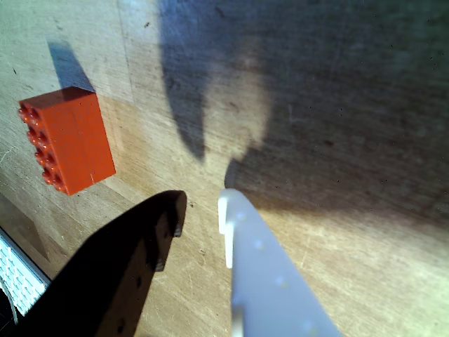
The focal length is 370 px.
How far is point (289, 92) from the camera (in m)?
0.09
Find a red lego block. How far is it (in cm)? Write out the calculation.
Location: (66, 141)
Edges: (53, 91), (85, 188)
Apparent span = sqrt((85 - 53)^2 + (188 - 91)^2) = 102 px
Physical span: about 4.2 cm
Distance from the camera = focal length * physical span / apparent span = 370 * 4.2 / 102 = 15.2 cm
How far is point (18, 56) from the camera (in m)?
0.18
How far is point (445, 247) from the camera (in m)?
0.08
